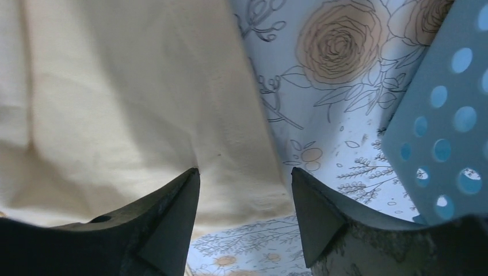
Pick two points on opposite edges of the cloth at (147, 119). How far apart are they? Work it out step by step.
Real size ~ 12.4 cm
Opposite edges: (7, 119), (263, 119)
Size in pixels = 263 - 7 = 256 px
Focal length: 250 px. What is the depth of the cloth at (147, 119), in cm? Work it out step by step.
Depth = focal length * real size / size in pixels = 250 * 12.4 / 256 = 12.1 cm
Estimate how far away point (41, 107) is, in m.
0.119
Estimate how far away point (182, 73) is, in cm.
11.2
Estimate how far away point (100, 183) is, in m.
0.153
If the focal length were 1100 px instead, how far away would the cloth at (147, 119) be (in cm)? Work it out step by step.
Depth = focal length * real size / size in pixels = 1100 * 12.4 / 256 = 53.3 cm
